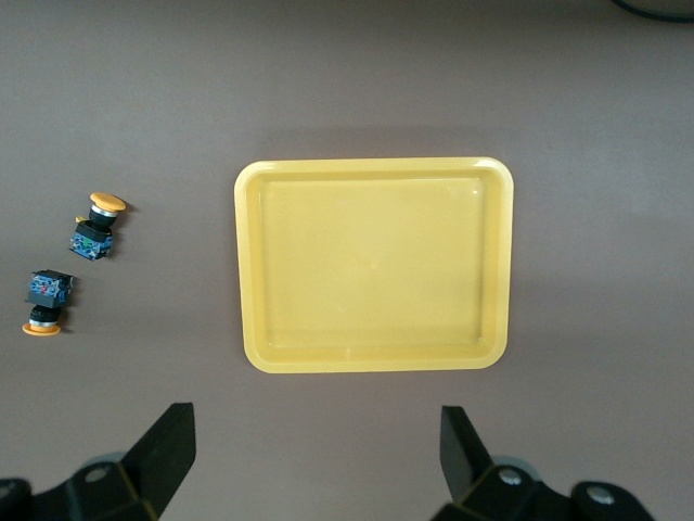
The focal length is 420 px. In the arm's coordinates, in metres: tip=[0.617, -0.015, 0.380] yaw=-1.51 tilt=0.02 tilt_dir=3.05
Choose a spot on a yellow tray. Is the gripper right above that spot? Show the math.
Yellow tray: pixel (374, 261)
Spot straight below the gripper: (339, 269)
Offset right in the image ≈ 0.046 m
Offset up in the image ≈ 0.011 m
Image right, in the arm's axes = (cos(yaw), sin(yaw)) = (cos(-1.51), sin(-1.51)) = (0.061, -0.998)
Image up, in the arm's axes = (-sin(yaw), cos(yaw)) = (0.998, 0.061)
Move = offset right * image right + offset up * image up = 0.046 * (0.061, -0.998) + 0.011 * (0.998, 0.061) = (0.014, -0.045) m
New position = tip + move = (0.617, -0.015) + (0.014, -0.045) = (0.631, -0.060) m
Length of the move = sqrt(0.014^2 + (-0.045)^2) = 0.047 m
Lined up (within 0.02 m)? 0.047 >= 0.02, so no
